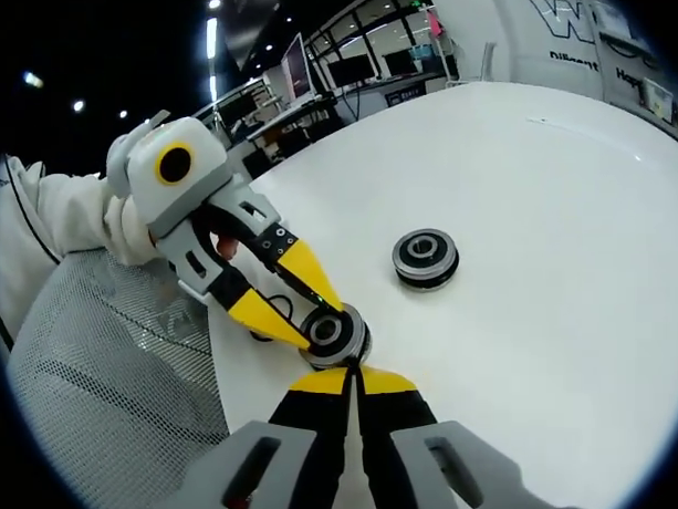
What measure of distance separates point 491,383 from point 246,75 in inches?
229.99

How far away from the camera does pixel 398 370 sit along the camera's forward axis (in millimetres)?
110

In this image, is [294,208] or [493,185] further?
[294,208]

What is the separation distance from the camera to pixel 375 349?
125 millimetres

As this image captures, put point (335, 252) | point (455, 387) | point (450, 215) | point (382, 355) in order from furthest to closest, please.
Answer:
point (335, 252)
point (450, 215)
point (382, 355)
point (455, 387)

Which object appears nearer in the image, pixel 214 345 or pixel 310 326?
pixel 310 326

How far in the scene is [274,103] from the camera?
3802 millimetres

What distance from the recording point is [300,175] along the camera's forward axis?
409 mm

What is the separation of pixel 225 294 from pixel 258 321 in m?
0.03

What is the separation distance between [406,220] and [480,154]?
0.502 ft

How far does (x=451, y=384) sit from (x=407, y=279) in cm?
6.8

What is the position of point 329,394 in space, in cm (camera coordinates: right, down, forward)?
(-0.4, 5.2, 7.6)

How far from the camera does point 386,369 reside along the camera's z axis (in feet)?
0.37

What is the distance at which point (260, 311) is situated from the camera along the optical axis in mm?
120

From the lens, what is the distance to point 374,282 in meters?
0.16

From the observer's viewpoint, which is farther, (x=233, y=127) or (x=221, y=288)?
(x=233, y=127)

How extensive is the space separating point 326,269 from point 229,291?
87 millimetres

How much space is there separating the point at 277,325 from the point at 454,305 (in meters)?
0.10

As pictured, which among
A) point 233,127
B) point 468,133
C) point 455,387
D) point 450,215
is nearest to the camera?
point 455,387

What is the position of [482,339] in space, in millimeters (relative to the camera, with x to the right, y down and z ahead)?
(76, 44, 101)

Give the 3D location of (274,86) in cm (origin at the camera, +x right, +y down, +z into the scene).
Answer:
(-143.7, -370.8, 408.2)

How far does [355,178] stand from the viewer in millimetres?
300

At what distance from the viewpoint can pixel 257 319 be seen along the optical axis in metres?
0.12
